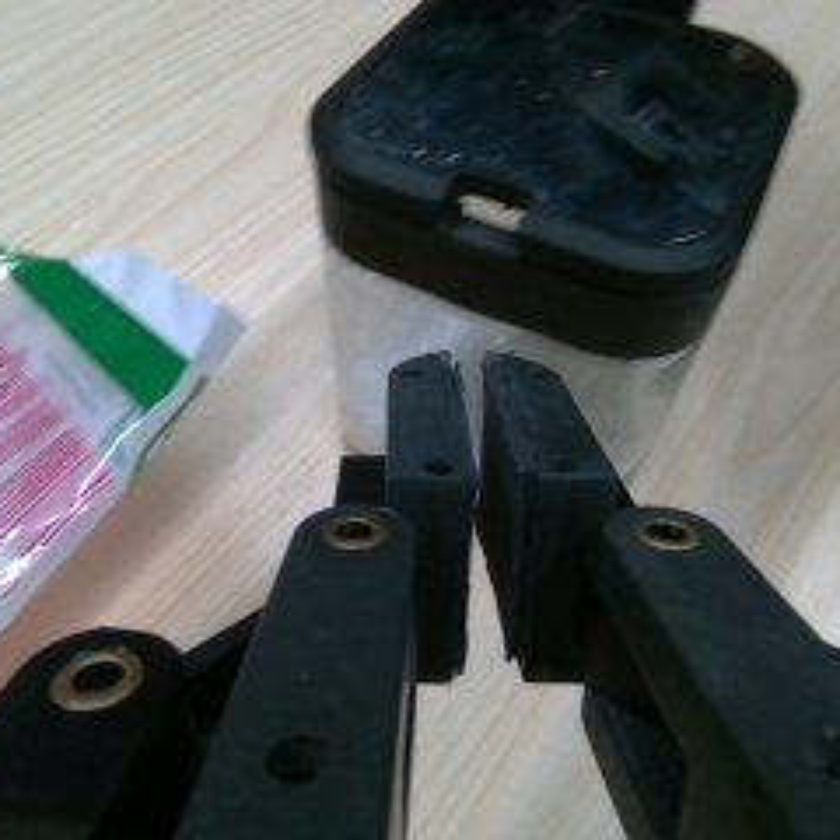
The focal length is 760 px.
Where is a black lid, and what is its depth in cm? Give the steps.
Pixel: (600, 113)
Opposite edges: (336, 81), (750, 224)
Size in the image = sqrt((750 - 336)**2 + (224 - 81)**2) = 438 px
True size ~ 7.1 cm
Distance from the camera = focal length * true size / size in the image = 760 * 7.1 / 438 = 12.3 cm
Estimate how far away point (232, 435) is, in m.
0.19
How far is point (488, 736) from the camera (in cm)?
15.3
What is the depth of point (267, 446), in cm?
19.1
